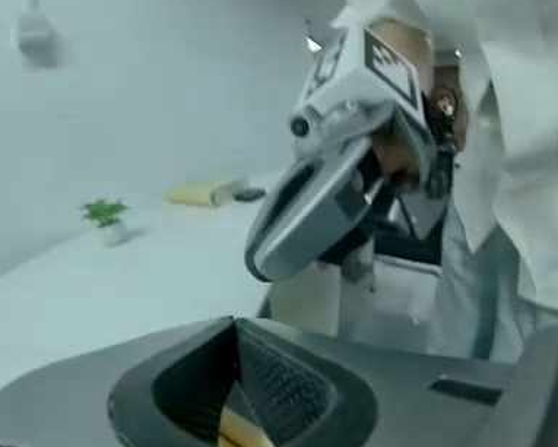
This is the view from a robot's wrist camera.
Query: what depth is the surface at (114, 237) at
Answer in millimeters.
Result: About 361 millimeters from the camera.
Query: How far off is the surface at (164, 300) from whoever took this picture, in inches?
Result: Maybe 9.2 inches.
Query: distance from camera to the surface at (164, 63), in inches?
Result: Depth: 23.4 inches.
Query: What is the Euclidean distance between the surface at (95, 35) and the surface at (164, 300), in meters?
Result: I get 0.774 meters.
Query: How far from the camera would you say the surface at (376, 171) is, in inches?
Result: The depth is 5.4 inches.
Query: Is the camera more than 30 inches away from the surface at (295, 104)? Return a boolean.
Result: true
